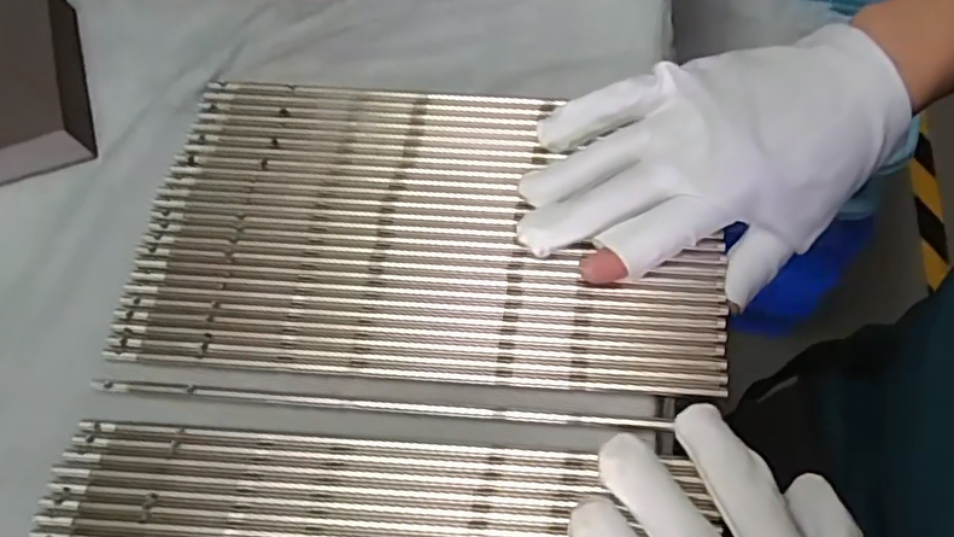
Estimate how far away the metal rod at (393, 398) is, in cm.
28.8
